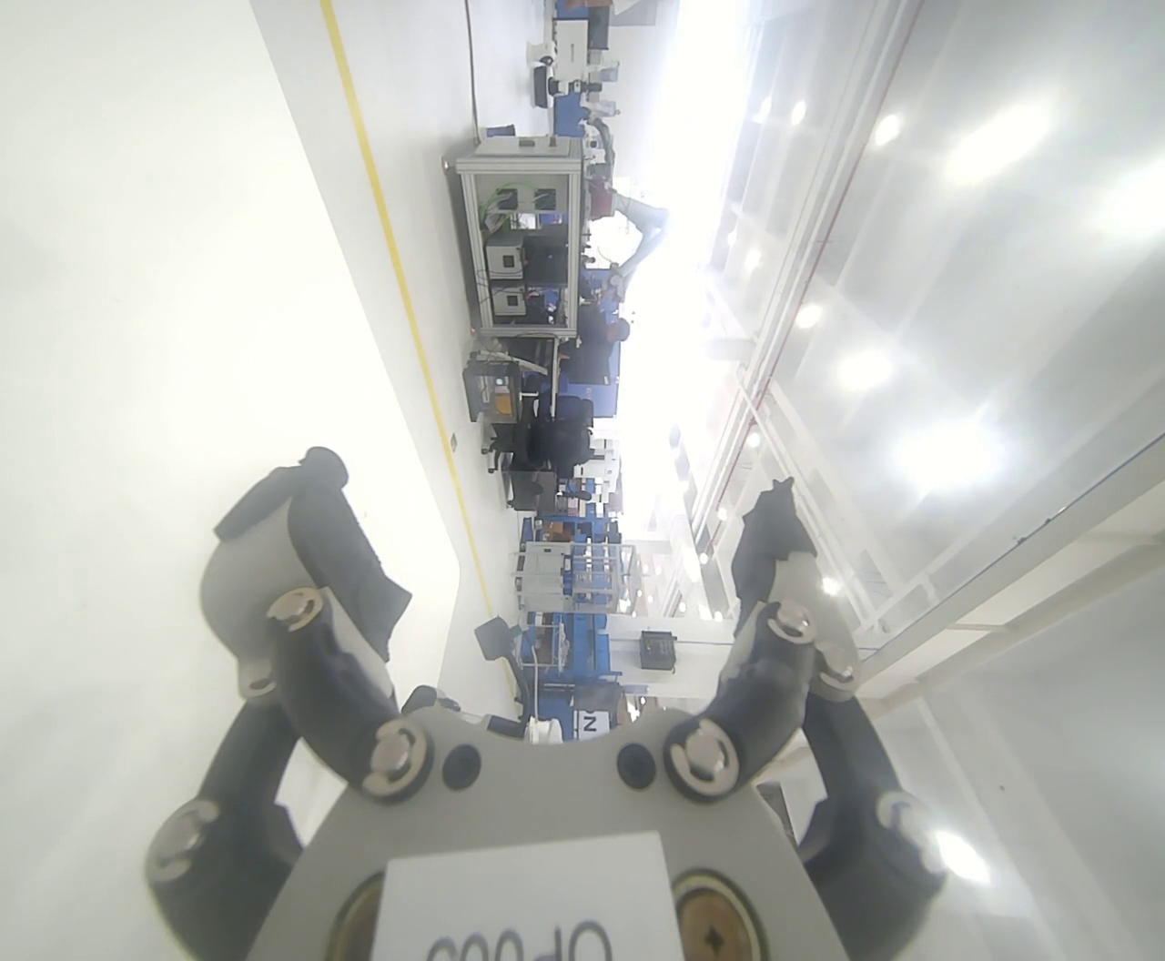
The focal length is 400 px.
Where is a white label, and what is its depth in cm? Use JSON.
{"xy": [521, 895], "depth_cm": 5.6}
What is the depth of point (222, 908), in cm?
6.5
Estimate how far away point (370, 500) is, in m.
0.525
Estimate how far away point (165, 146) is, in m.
0.256
